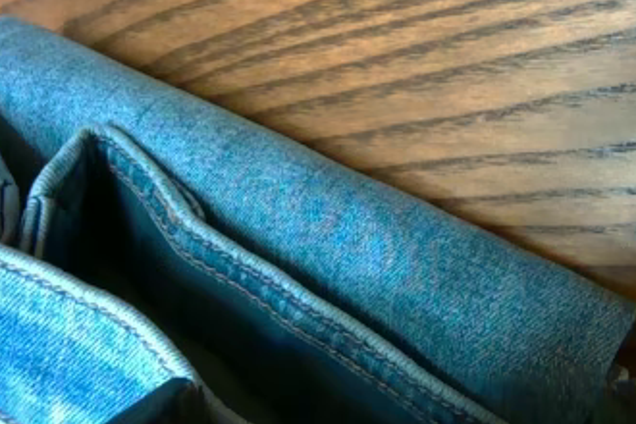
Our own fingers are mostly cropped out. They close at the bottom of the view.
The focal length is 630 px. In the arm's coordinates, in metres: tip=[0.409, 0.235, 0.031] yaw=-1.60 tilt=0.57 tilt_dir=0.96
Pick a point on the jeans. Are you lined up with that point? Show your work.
Jeans: pixel (108, 243)
Going straight down, the gripper lands at: (427, 385)
Offset right in the image: about -0.085 m
Offset up in the image: about 0.014 m
Image right, in the arm's axes = (cos(yaw), sin(yaw)) = (cos(-1.60), sin(-1.60)) = (-0.029, -1.000)
Image up, in the arm's axes = (-sin(yaw), cos(yaw)) = (1.000, -0.029)
Move = offset right * image right + offset up * image up = -0.085 * (-0.029, -1.000) + 0.014 * (1.000, -0.029) = (0.016, 0.085) m
Goal = tip + move = (0.409, 0.235) + (0.016, 0.085) = (0.425, 0.320) m
Distance to move = sqrt(0.016^2 + 0.085^2) = 0.086 m
Lined up (within 0.02 m)? 0.086 >= 0.02, so no
